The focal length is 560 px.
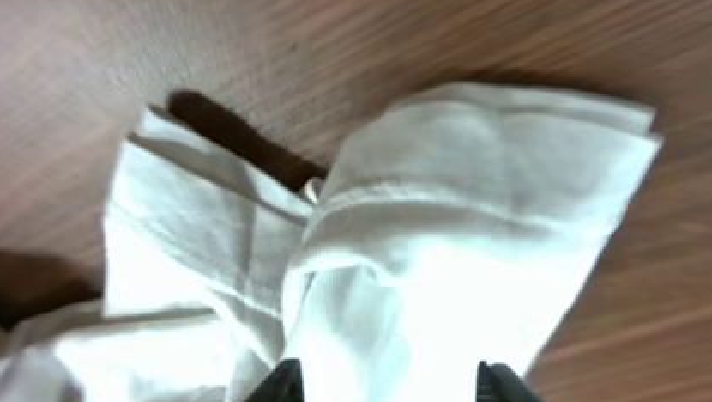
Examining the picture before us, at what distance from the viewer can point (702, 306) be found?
151 mm

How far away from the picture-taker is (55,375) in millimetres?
205

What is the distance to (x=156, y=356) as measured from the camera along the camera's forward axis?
186mm

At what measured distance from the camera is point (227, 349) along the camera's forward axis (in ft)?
0.584

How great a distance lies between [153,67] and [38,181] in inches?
2.44

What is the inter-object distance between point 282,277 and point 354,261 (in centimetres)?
2.6

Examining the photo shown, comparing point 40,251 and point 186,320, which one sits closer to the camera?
point 186,320

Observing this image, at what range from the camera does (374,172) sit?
0.480ft

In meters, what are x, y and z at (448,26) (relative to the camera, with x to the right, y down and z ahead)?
(0.023, -0.042, 0.131)

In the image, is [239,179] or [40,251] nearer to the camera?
[239,179]

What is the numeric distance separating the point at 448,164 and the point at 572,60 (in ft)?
0.128

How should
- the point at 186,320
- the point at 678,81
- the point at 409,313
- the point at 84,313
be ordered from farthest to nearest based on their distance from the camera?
the point at 84,313, the point at 186,320, the point at 409,313, the point at 678,81

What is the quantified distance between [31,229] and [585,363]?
0.615ft

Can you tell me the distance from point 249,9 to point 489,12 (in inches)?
2.36

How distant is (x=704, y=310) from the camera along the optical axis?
0.497 feet

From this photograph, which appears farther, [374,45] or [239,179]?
[239,179]

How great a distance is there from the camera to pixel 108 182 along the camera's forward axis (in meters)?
0.179

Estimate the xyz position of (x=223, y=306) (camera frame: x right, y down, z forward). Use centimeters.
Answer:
(-3.9, 3.1, 17.1)

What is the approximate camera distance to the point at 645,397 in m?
0.171

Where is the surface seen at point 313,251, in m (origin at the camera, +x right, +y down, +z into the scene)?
(-0.011, 0.014, 0.154)

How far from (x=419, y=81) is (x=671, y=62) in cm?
6.0

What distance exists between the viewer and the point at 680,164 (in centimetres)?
13.4

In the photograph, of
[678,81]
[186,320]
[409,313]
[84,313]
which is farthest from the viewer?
[84,313]
